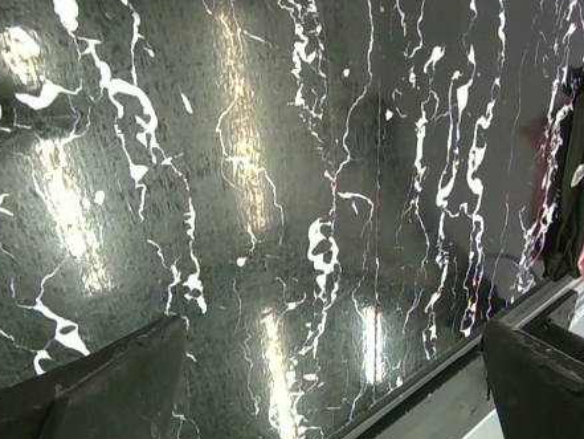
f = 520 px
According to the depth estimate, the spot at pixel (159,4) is 23cm from the camera.
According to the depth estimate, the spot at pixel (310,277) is 34cm from the camera.
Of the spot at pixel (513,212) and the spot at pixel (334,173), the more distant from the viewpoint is the spot at pixel (513,212).
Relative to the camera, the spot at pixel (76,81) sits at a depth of 22cm.
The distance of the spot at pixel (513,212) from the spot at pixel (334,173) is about 25cm.
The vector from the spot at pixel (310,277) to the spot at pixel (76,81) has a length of 18cm.
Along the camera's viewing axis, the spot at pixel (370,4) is 30cm out.
